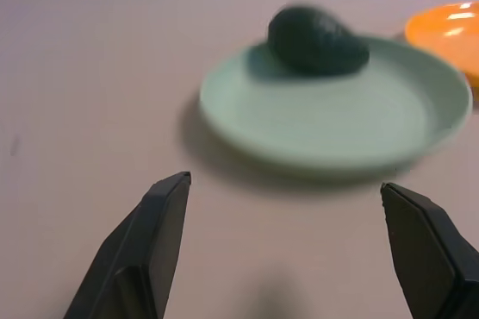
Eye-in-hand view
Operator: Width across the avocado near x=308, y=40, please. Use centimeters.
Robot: 4.9 cm
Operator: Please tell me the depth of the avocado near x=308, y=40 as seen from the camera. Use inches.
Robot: 10.3 in
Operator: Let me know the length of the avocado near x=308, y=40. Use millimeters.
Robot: 74 mm
